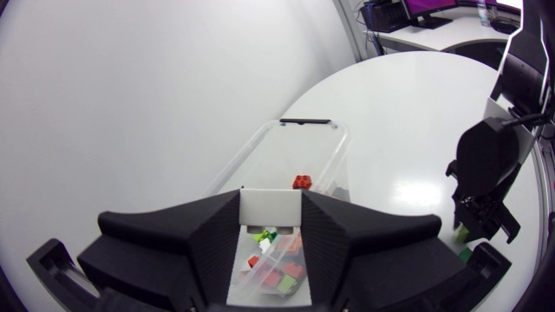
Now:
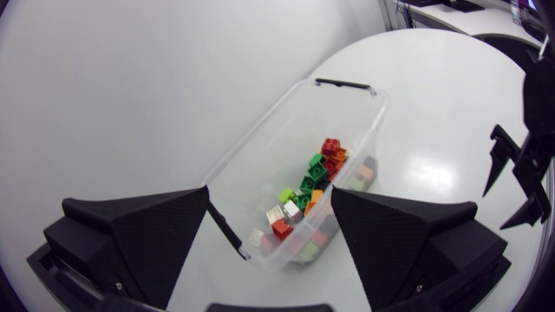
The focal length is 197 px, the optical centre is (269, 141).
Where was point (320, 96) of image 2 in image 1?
[285, 135]
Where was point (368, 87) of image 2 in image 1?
[329, 122]
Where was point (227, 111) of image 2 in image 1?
[203, 154]
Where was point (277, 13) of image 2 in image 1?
[248, 56]
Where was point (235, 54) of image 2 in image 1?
[209, 98]
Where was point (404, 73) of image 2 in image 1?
[373, 101]
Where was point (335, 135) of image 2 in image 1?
[305, 171]
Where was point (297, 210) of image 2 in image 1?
[269, 245]
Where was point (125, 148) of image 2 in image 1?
[107, 189]
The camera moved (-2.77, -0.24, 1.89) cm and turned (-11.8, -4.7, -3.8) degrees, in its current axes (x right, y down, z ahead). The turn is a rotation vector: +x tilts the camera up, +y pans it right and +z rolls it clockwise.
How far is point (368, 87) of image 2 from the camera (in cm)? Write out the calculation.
Match in image 1: (329, 122)
Lens distortion: too large to triangulate
Depth ≈ 26.0 cm
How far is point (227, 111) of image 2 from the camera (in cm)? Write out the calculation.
Match in image 1: (203, 154)
Lens distortion: small
With the camera's turn undone = (203, 154) rotated by (11.8, 4.7, 3.8) degrees = (221, 110)
Parallax in x = 221 - 227 = -6 px, too small to triangulate
Depth ≈ 56.9 cm
